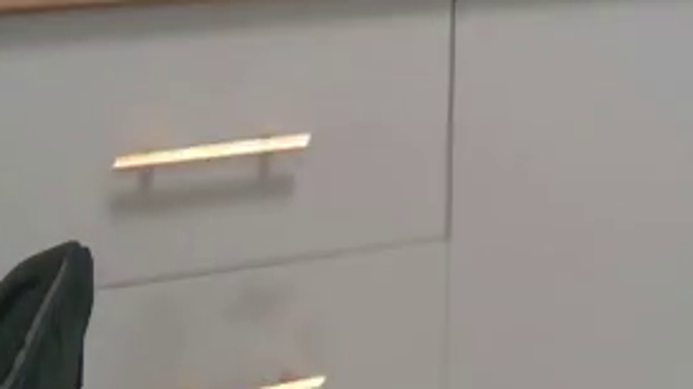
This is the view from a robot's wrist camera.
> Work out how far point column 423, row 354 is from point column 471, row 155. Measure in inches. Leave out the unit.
8.5
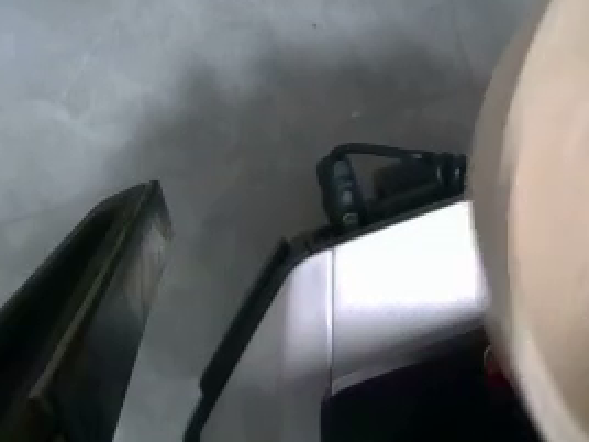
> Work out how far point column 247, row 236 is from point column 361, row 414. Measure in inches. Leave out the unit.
10.4
